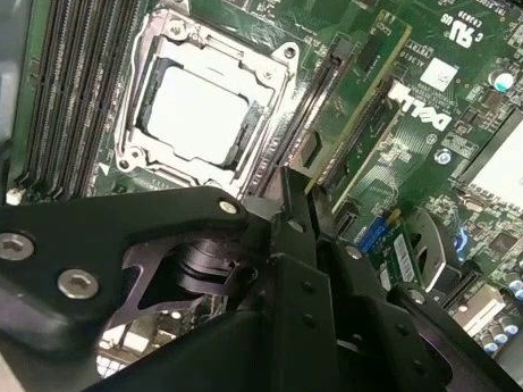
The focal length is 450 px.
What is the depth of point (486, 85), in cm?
20.9
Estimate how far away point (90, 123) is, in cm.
23.8
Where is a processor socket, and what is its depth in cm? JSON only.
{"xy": [200, 113], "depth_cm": 22.3}
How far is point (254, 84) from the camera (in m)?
0.213
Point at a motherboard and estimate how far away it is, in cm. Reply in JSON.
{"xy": [441, 88], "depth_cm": 21.1}
